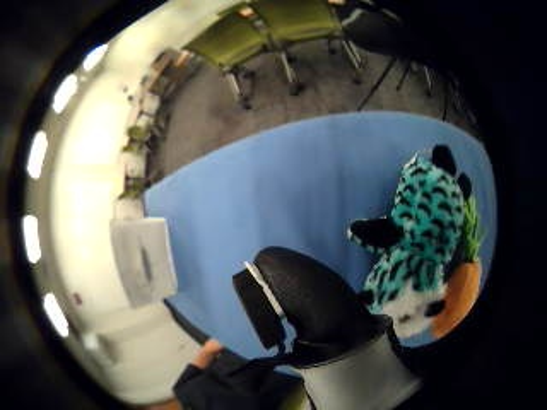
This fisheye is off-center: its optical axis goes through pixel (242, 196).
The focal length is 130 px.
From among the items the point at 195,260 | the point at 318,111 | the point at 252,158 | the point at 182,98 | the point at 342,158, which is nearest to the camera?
the point at 342,158

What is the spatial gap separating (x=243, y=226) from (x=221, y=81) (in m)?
1.95

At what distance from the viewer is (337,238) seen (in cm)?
11.5

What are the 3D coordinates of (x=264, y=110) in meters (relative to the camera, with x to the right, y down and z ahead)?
(0.177, -0.731, 0.990)

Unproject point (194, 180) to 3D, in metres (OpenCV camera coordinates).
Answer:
(-0.100, -0.033, 0.260)

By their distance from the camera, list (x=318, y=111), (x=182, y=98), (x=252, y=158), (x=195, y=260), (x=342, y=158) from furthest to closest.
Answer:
(x=182, y=98) > (x=318, y=111) > (x=195, y=260) > (x=252, y=158) > (x=342, y=158)

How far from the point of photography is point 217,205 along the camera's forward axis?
0.710 feet

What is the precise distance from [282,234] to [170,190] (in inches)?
12.20

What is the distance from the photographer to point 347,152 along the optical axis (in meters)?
0.11

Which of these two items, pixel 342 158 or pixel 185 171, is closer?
pixel 342 158

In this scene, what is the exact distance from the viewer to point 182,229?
28.9cm

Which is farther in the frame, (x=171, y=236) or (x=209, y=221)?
(x=171, y=236)

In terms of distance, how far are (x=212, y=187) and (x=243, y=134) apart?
40.52 inches

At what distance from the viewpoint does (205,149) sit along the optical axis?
138.2cm

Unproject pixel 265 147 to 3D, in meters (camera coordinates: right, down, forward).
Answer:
(0.030, -0.064, 0.166)

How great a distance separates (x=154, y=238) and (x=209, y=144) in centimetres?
126.1

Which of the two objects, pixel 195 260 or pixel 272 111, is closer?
pixel 195 260

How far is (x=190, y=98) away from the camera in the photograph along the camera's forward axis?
1735 millimetres

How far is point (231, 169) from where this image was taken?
0.655 ft

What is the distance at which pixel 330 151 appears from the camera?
121 mm

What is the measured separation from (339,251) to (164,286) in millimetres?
419

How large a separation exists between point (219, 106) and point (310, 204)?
62.88 inches

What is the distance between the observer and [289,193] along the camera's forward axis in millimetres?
148
